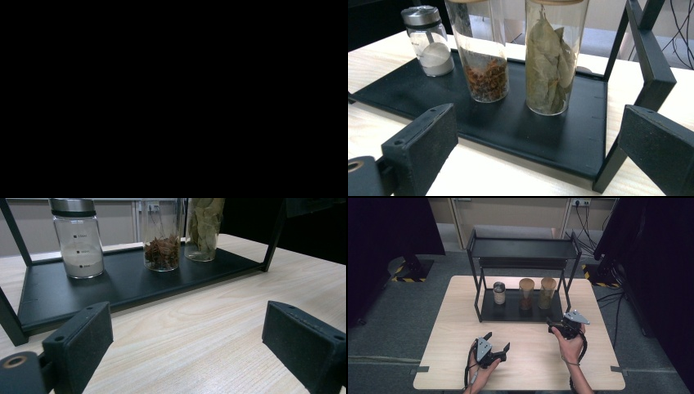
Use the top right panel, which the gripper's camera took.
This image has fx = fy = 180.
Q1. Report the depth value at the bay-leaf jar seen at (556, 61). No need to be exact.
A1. Approx. 197 mm

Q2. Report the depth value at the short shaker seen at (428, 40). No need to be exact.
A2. Approx. 285 mm

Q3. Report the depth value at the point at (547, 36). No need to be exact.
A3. Approx. 181 mm

